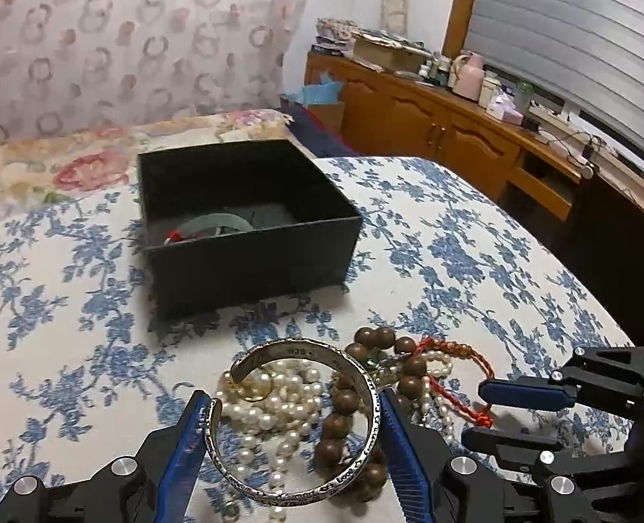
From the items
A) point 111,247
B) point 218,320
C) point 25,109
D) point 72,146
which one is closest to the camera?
point 218,320

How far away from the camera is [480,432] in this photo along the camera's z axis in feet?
0.502

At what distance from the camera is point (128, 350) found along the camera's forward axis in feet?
0.576

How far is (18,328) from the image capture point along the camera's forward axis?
6.51 inches

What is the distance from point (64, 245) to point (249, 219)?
0.520 ft

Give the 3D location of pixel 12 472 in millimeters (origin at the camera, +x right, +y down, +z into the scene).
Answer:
(-154, 99, 101)

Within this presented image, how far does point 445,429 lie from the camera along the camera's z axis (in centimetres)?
17.6

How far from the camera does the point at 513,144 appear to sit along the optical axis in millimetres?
1170

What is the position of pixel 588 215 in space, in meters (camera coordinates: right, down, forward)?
(0.608, -0.127, 0.640)

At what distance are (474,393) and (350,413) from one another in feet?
0.301

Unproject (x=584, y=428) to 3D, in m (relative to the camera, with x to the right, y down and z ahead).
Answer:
(0.198, 0.113, 0.187)

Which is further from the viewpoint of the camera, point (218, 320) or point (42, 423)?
point (218, 320)

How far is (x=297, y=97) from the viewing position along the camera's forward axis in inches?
73.00

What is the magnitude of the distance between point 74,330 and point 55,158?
3.781 feet

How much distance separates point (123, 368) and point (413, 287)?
0.207m

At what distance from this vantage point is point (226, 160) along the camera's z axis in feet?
0.913

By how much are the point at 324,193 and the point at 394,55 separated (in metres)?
1.687

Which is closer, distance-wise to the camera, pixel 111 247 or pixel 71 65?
pixel 111 247

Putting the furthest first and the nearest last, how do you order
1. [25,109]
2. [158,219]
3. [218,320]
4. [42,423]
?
[25,109] → [158,219] → [218,320] → [42,423]

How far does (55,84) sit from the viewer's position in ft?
4.314

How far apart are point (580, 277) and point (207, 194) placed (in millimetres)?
823

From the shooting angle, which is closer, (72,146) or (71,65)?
(72,146)

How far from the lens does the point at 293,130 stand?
4.262ft
